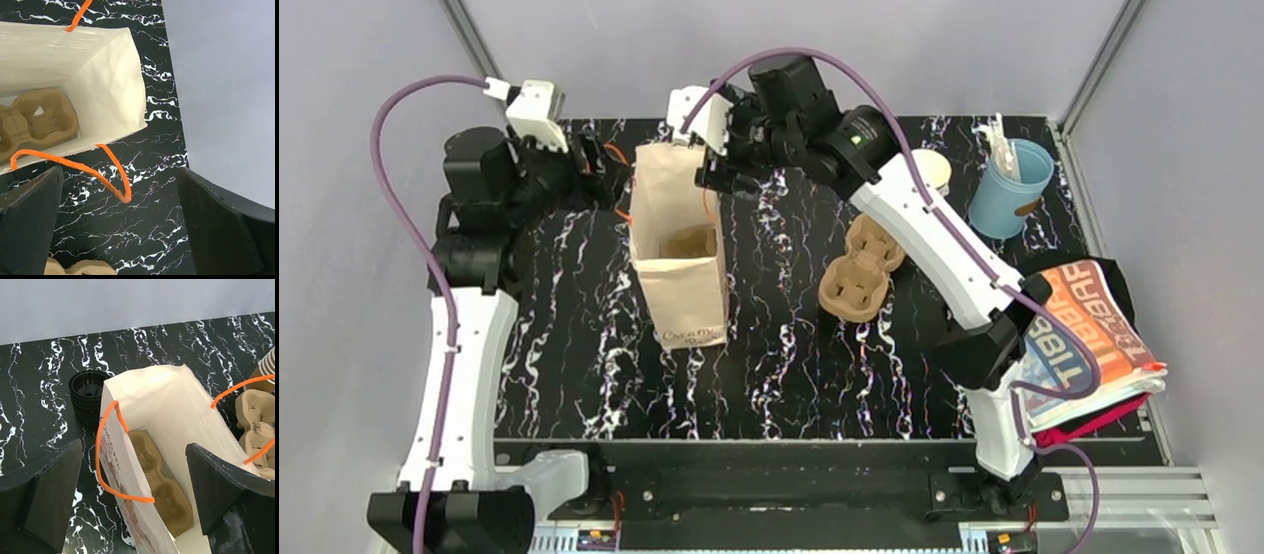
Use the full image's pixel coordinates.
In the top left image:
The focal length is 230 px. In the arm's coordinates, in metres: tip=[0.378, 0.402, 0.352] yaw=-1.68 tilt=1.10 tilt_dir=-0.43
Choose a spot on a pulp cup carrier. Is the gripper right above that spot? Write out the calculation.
Pulp cup carrier: pixel (10, 130)
Where the gripper would land: (29, 173)
Offset right in the picture ≈ -0.042 m
Offset up in the picture ≈ 0.070 m
Picture right, in the arm's axes = (cos(yaw), sin(yaw)) = (cos(-1.68), sin(-1.68)) = (-0.109, -0.994)
Picture up, in the arm's axes = (-sin(yaw), cos(yaw)) = (0.994, -0.109)
Move = offset right * picture right + offset up * picture up = -0.042 * (-0.109, -0.994) + 0.070 * (0.994, -0.109) = (0.074, 0.034) m
New position = tip + move = (0.378, 0.402) + (0.074, 0.034) = (0.452, 0.436) m
Distance to move = sqrt(0.074^2 + 0.034^2) = 0.081 m
Lined up (within 0.02 m)? 0.081 >= 0.02, so no
